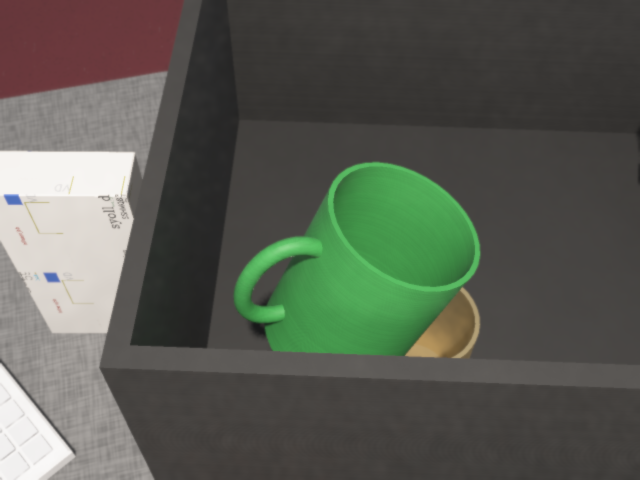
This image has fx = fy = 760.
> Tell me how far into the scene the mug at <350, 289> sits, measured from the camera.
Estimated at 15.5 in.
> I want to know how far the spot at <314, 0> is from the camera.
Around 25.6 in.
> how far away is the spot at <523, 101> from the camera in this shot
About 28.9 in.
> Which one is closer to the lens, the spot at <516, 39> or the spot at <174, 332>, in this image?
The spot at <174, 332> is closer.
